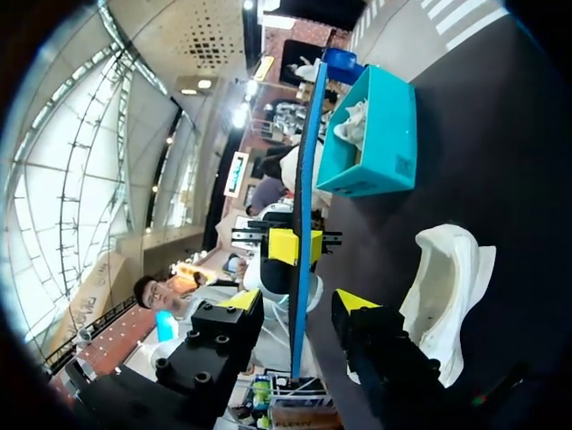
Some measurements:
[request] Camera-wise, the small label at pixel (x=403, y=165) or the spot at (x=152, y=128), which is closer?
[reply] the small label at pixel (x=403, y=165)
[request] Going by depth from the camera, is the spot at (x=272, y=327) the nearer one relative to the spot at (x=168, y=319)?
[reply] yes
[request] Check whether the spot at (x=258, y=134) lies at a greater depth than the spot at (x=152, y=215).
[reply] yes
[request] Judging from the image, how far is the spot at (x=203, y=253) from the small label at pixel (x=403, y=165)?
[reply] 8.01 m
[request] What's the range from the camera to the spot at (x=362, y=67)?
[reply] 2.19 m
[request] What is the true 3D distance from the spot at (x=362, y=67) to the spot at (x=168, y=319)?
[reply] 4.00 m
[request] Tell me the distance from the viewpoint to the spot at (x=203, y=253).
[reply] 7.26 m
